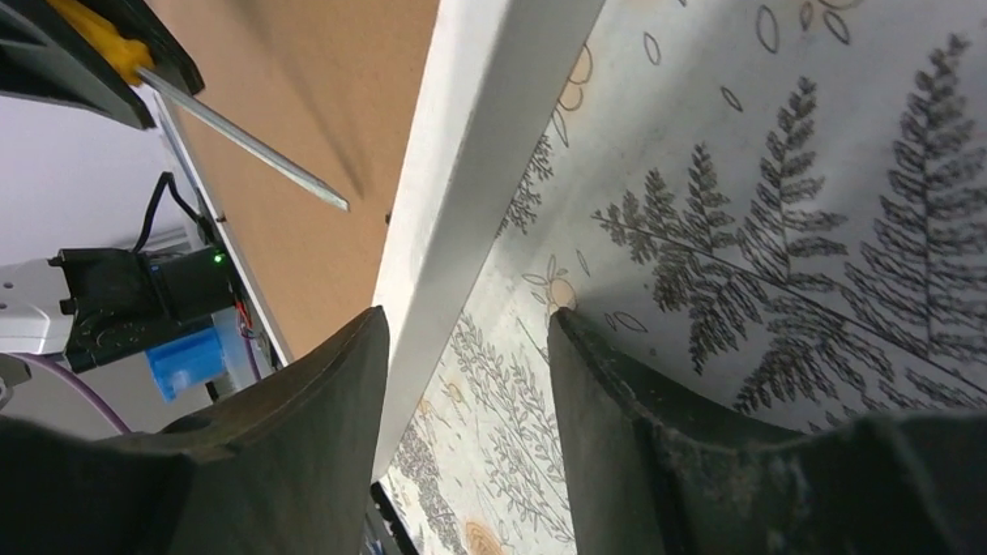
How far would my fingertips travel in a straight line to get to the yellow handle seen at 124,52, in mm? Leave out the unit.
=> 151
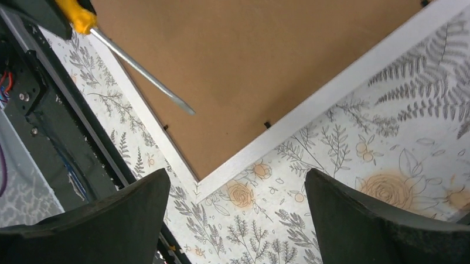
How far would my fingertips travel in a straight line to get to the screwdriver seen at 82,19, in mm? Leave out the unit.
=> 145
